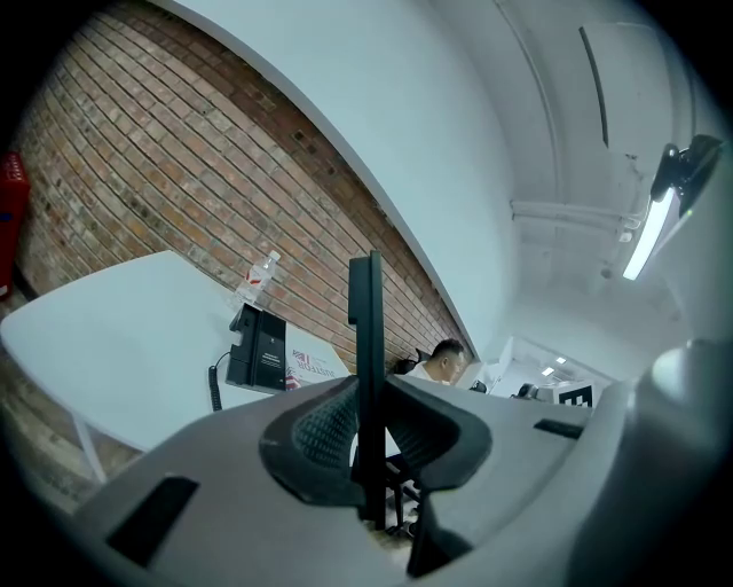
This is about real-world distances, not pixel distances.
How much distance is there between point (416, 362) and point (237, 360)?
1.212 meters

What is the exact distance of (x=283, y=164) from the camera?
527 millimetres

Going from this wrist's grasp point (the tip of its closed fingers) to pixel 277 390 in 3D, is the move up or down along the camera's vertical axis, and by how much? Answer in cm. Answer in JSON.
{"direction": "down", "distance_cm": 13.7}

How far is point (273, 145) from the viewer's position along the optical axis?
1.573 feet

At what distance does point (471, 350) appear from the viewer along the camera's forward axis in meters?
2.214

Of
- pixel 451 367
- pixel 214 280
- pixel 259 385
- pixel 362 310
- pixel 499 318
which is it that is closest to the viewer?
pixel 362 310

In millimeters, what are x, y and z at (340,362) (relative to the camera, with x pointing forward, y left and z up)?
(721, 119, -307)

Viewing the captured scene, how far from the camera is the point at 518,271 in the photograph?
2.171 m

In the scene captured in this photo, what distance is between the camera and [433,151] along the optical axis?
708mm

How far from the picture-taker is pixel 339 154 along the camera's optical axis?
0.619m

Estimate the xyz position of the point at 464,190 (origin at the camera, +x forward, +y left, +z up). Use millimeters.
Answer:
(926, -613, 649)

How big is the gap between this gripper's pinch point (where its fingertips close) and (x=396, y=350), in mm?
1182

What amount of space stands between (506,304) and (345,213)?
275.2 cm

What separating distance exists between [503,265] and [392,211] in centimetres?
171.5

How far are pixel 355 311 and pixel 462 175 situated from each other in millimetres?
1218

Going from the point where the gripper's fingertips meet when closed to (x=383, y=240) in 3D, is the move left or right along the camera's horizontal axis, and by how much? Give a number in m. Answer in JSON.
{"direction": "right", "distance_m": 0.070}

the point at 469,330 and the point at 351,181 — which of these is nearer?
the point at 351,181

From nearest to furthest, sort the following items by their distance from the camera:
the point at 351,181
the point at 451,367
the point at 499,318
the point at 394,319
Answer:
1. the point at 351,181
2. the point at 451,367
3. the point at 394,319
4. the point at 499,318

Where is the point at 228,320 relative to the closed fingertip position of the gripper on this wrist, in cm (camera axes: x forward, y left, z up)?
(29.3, 39.6, -2.4)

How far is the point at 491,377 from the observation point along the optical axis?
328.4 centimetres

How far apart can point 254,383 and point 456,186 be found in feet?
4.074

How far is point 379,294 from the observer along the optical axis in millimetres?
114

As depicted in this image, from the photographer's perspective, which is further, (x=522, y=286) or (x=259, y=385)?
(x=522, y=286)

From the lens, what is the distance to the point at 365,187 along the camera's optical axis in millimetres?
732

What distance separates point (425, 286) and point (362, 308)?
1139 mm

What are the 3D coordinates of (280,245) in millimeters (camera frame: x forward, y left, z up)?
(620, 343, 183)

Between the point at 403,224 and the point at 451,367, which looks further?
the point at 451,367
